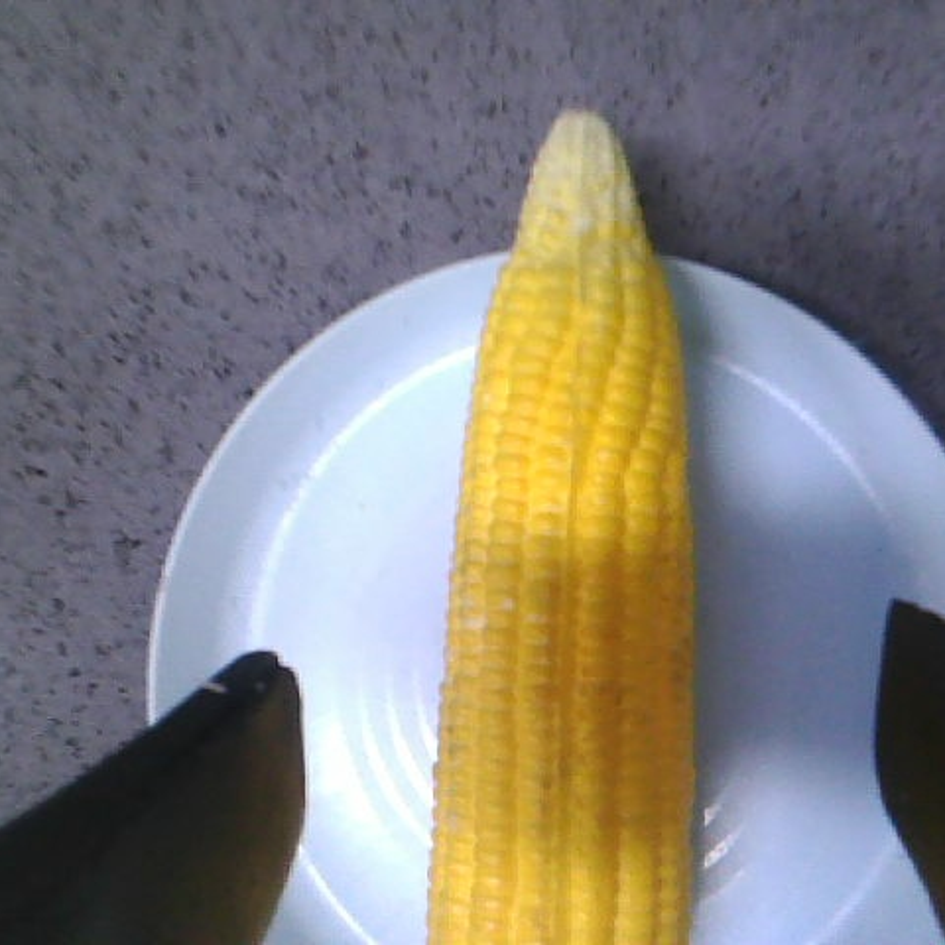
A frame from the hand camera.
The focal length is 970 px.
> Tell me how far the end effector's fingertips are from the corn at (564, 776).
roughly 6.0 cm
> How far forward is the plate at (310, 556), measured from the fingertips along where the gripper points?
Roughly 11.0 cm.
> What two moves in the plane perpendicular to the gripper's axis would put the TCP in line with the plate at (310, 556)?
Shift 6.7 cm left and 3.4 cm down.
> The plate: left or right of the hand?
Left, that's it.
